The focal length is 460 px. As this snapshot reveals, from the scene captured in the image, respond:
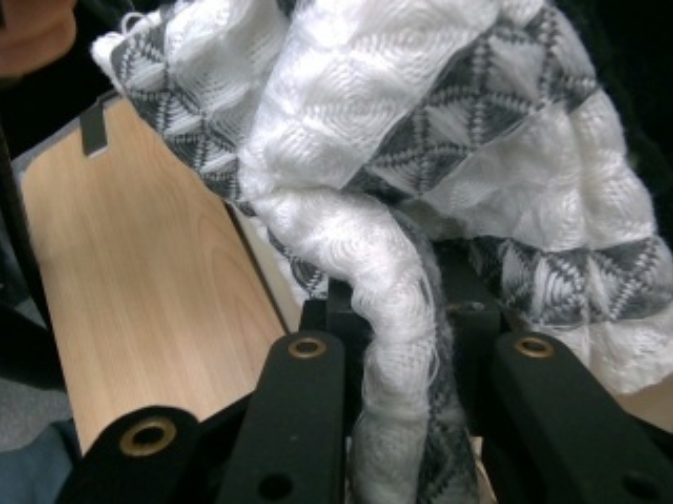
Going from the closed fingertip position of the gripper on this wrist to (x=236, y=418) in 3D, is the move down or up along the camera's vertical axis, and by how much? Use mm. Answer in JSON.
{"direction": "down", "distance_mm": 19}

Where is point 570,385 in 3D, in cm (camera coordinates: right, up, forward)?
(3.3, -1.9, 6.2)

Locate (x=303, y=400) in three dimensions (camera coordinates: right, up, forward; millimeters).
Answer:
(-4, -20, 61)

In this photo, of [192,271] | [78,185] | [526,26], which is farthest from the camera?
[78,185]

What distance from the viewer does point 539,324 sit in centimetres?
8.3

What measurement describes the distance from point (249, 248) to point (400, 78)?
24.0 cm

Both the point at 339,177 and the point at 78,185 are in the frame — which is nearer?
the point at 339,177

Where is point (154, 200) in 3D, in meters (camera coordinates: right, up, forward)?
(-0.128, 0.037, 0.329)

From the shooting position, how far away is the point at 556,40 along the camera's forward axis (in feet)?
0.22

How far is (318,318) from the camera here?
0.09 metres

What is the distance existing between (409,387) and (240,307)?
0.721ft

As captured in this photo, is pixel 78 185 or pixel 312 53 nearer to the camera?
pixel 312 53

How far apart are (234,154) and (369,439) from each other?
5.4 centimetres

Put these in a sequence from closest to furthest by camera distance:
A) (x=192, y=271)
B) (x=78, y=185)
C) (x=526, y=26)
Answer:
(x=526, y=26) → (x=192, y=271) → (x=78, y=185)

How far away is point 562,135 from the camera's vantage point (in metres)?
0.07

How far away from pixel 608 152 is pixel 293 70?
53 millimetres

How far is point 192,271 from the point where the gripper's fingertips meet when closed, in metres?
0.21

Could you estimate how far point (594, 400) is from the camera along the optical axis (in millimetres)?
59

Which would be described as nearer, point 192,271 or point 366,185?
point 366,185

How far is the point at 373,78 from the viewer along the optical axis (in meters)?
0.06

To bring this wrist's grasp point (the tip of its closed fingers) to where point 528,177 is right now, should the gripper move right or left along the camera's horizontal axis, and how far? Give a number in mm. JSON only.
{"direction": "right", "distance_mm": 18}

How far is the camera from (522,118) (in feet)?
0.22

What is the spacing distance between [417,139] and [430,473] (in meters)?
0.05

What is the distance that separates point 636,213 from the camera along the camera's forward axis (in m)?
0.07

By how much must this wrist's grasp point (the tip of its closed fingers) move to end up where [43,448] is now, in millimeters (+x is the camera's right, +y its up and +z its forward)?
(-208, -124, 198)

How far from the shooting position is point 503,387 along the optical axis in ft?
0.22

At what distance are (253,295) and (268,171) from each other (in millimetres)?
211
